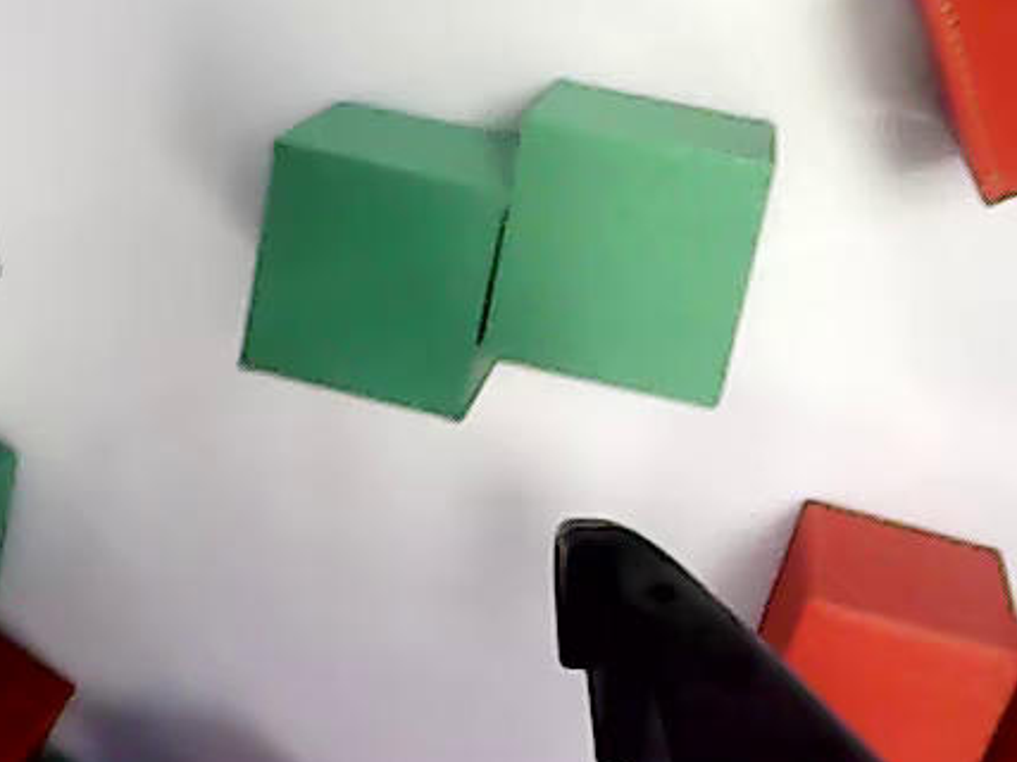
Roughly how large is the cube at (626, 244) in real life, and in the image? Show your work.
Actual span ≈ 2.4 cm
Edges: (598, 380), (656, 101)
Span in pixels = sqrt((656 - 598)^2 + (380 - 101)^2) = 285 px
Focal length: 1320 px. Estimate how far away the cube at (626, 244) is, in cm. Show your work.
Distance from the camera = focal length * actual span / span in pixels = 1320 * 2.4 / 285 = 11.1 cm
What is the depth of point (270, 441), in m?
0.132
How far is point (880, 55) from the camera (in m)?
0.108
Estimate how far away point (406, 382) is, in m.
0.112
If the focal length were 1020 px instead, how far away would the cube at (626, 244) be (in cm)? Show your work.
Distance from the camera = focal length * actual span / span in pixels = 1020 * 2.4 / 285 = 8.6 cm
